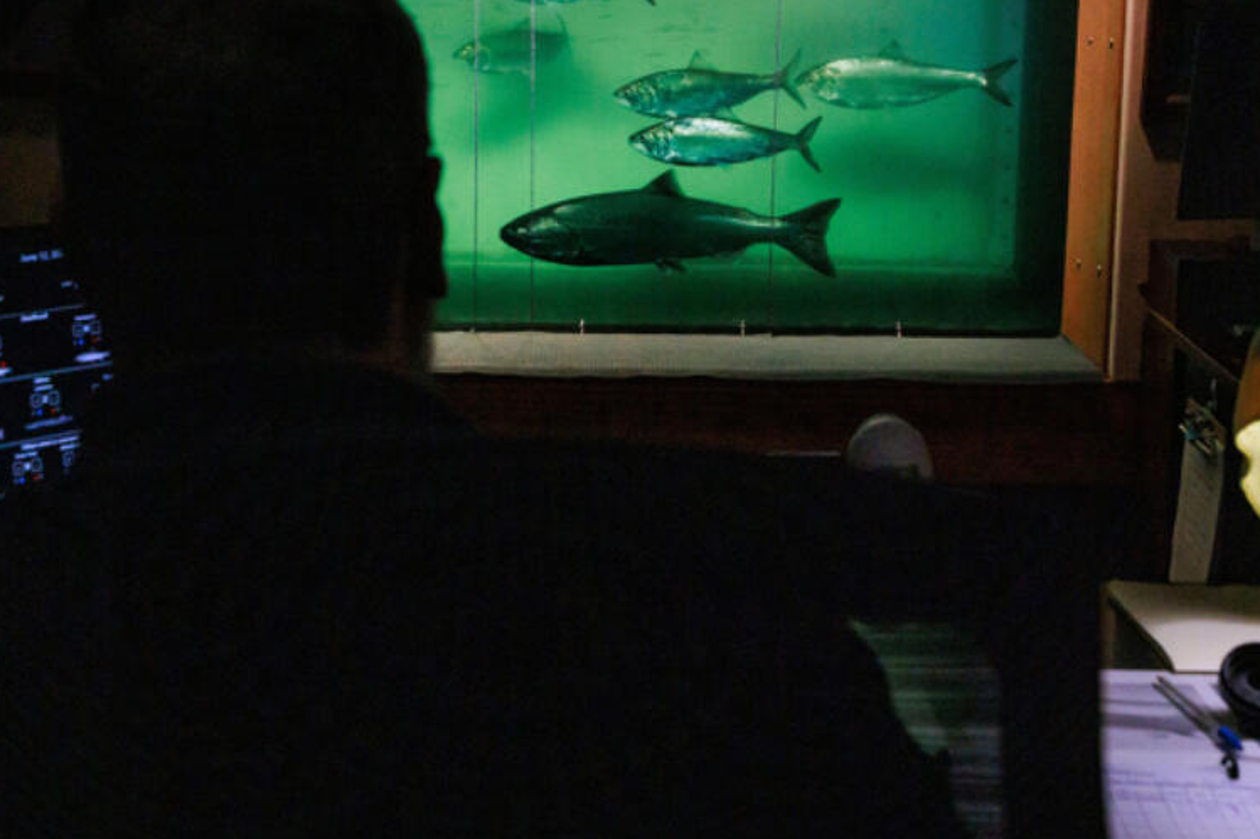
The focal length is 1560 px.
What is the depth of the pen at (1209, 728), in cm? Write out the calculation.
Opposite edges: (1158, 677), (1240, 777)
Physical size parallel to the image plane ≈ 12.0 cm
Size in pixels = √((1240 - 1158)² + (777 - 677)²) = 129 px
Distance = focal length × physical size / size in pixels = 1560 × 12.0 / 129 = 145.1 cm
